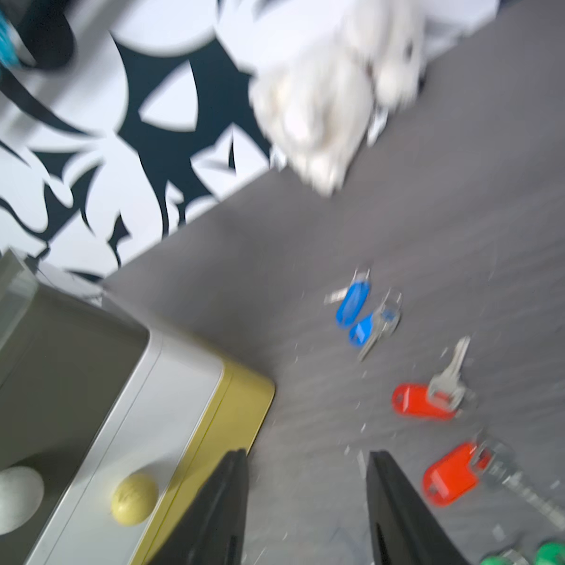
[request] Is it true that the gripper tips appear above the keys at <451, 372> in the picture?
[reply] No
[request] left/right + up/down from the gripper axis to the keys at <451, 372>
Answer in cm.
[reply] 10.1 centimetres right, 7.2 centimetres down
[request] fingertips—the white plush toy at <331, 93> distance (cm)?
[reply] Approximately 35.8 centimetres
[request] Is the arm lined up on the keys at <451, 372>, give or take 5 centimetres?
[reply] No
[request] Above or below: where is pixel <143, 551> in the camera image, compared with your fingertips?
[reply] Below
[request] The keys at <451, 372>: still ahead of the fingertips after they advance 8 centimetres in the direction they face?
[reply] Yes
